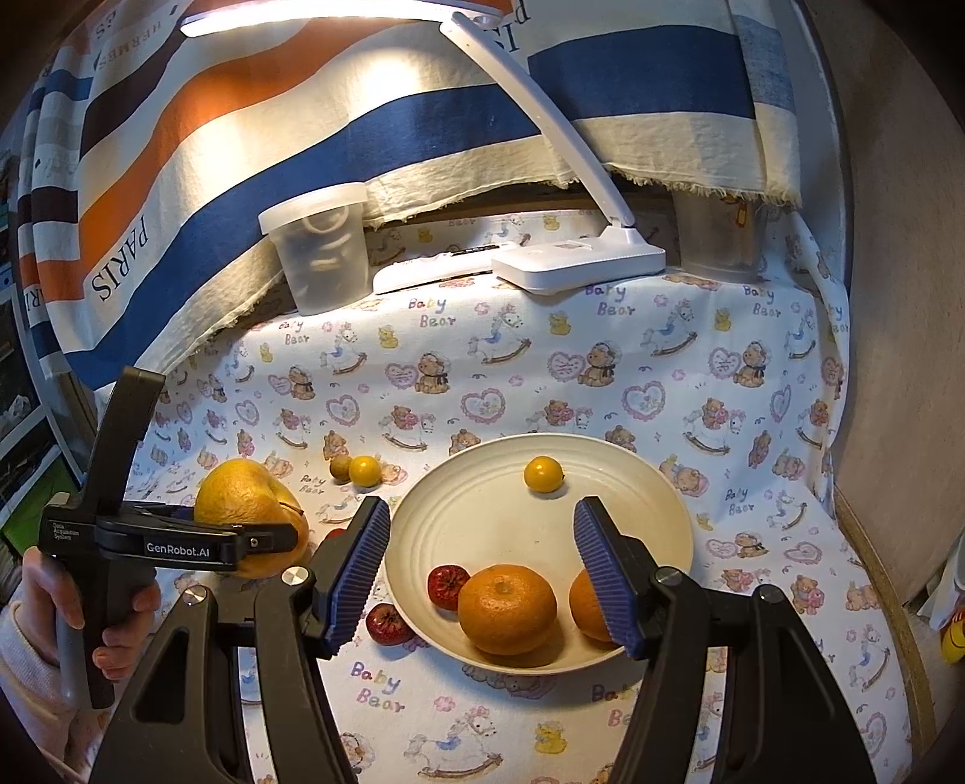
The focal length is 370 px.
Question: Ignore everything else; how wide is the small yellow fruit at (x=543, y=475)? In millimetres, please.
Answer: Around 30 mm across.

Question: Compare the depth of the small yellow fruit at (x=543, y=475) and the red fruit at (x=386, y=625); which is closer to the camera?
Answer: The red fruit is closest.

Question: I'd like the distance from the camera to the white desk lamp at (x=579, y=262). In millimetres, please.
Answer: It's roughly 233 mm from the lens.

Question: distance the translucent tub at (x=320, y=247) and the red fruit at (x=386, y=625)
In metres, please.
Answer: About 0.284 m.

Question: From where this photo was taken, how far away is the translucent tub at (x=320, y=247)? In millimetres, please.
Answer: I'd say 269 mm.

